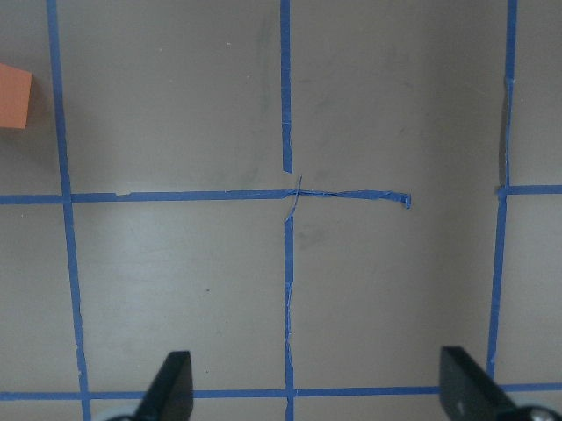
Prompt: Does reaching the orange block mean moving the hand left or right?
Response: left

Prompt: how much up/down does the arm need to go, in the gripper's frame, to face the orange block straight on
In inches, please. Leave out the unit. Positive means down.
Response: -6.4

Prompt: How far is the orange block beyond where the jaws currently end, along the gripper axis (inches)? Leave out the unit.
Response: 10.2

